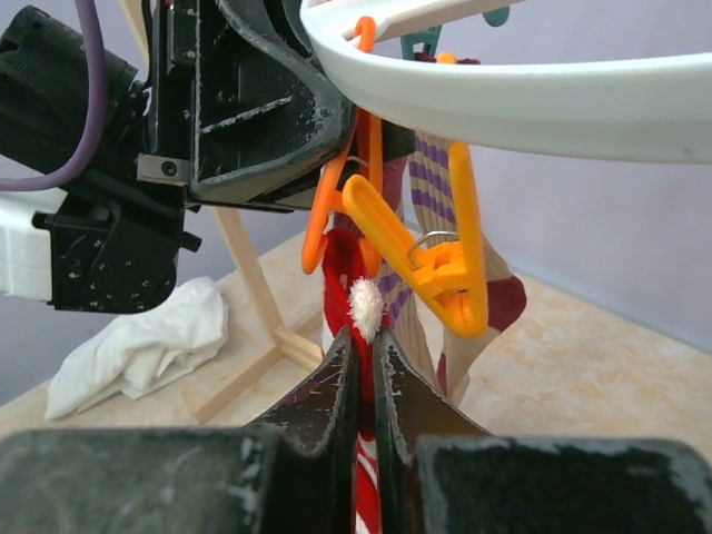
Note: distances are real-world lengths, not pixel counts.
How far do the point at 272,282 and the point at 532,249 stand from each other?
40.3 centimetres

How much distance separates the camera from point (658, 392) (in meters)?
0.477

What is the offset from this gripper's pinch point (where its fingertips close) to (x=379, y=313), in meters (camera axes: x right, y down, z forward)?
(0.002, -0.009, -0.014)

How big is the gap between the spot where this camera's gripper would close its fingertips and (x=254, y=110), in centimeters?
8.9

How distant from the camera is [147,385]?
0.622 metres

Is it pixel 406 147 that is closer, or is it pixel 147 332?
pixel 406 147

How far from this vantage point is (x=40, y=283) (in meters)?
0.276

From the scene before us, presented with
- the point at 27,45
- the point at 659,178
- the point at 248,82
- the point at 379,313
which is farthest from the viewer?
the point at 659,178

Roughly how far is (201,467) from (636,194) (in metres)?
0.578

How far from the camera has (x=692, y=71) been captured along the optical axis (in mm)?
66

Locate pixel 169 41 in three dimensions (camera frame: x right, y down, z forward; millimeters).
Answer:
(-73, -89, 193)

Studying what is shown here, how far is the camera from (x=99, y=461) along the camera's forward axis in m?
0.032

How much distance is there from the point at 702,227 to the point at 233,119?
48.9 centimetres

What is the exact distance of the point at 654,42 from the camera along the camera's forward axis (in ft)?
1.395

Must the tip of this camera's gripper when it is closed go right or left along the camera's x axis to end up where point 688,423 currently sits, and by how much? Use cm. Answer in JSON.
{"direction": "right", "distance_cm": 31.8}

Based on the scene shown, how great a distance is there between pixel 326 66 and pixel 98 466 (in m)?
0.126

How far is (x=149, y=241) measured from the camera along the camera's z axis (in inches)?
10.92

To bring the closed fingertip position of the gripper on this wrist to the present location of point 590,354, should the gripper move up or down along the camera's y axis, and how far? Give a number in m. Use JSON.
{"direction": "down", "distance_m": 0.079}

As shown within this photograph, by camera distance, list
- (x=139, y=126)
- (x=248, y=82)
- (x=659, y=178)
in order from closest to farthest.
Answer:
(x=248, y=82)
(x=139, y=126)
(x=659, y=178)

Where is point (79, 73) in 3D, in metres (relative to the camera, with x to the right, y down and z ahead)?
(-0.132, -0.093, 0.237)

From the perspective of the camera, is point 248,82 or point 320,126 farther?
point 248,82

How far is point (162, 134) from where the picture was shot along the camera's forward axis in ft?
0.653

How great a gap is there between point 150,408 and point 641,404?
0.565 metres

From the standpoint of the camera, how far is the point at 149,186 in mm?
273

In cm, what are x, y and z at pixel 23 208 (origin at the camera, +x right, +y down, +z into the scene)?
(-17.8, -3.1, 26.7)

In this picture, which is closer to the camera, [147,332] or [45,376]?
[147,332]

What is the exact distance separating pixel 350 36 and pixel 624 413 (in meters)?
0.475
